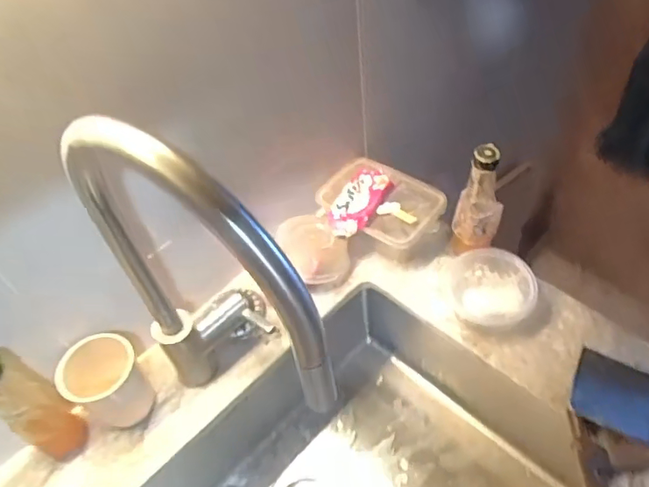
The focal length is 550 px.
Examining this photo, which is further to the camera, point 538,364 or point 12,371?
point 538,364

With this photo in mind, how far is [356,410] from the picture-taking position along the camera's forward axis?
90.9 centimetres

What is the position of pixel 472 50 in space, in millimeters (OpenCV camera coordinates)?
(300, -391, 1088)

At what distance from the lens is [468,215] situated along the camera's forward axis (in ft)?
2.32

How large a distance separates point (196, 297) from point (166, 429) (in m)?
0.18

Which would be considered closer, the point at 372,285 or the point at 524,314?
the point at 524,314

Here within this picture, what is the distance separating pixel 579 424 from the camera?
0.60 metres

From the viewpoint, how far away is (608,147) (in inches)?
51.83

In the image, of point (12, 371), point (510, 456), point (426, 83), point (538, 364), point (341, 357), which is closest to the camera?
point (12, 371)

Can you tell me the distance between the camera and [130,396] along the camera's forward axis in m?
0.65

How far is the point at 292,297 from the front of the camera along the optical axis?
0.34 meters

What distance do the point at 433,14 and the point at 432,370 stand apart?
0.61 metres

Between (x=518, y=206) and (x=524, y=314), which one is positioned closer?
(x=524, y=314)

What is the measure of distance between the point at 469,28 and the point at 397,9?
20.8cm

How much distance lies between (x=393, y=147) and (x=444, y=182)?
0.19m

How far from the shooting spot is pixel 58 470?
2.145ft

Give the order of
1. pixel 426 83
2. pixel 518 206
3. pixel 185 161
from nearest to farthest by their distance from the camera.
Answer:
pixel 185 161 < pixel 426 83 < pixel 518 206

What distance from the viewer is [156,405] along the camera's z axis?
0.69 metres

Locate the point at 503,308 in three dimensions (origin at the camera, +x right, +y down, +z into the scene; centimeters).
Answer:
(23.2, 8.4, 69.5)

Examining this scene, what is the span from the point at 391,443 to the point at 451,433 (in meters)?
0.10

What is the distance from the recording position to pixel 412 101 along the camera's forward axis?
113.5 cm

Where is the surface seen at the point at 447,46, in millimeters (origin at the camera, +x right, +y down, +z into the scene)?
(236, -377, 1035)

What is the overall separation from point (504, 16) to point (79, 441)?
101.4 centimetres
